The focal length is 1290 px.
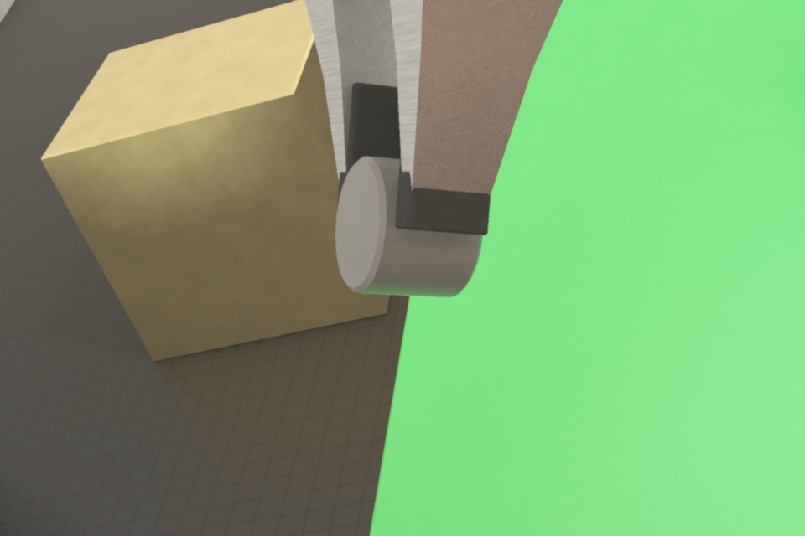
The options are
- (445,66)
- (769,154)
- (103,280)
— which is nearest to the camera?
(445,66)

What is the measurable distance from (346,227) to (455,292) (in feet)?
0.094

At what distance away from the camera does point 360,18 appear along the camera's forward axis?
0.298m

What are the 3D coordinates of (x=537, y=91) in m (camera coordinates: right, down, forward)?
(0.093, -0.121, 0.879)

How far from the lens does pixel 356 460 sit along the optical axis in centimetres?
207.2

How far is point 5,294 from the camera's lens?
295.8cm

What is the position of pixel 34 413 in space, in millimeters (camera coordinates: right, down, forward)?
(-715, 283, 2503)

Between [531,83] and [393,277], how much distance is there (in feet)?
2.092

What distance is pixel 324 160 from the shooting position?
221.2 cm

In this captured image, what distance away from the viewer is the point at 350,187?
0.943 feet

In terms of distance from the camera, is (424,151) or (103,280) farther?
(103,280)

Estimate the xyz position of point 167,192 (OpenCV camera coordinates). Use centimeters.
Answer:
(-41.5, -13.4, 227.2)

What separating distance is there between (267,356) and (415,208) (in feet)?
7.084

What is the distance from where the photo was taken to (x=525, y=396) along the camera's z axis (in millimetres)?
623

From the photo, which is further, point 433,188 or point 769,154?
point 769,154

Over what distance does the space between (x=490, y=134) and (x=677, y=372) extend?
36.4 cm

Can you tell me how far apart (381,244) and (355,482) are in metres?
1.794

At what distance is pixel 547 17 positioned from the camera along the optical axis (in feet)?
0.846

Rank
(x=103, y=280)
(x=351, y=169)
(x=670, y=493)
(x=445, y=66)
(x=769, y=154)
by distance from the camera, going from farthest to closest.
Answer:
(x=103, y=280)
(x=769, y=154)
(x=670, y=493)
(x=351, y=169)
(x=445, y=66)

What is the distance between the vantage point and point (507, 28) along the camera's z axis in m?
0.256

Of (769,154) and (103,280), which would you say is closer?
(769,154)

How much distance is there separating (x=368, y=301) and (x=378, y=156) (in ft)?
6.790

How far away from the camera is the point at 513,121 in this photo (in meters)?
0.265
